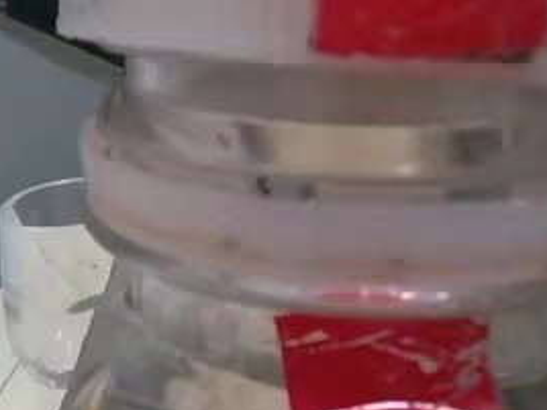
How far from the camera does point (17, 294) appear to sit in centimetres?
32.6

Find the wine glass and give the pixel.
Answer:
[56, 276]

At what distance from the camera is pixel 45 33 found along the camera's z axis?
7.9 centimetres

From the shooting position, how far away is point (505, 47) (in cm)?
5.2

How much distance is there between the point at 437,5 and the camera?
51 mm

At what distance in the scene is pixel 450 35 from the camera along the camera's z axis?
0.170 feet
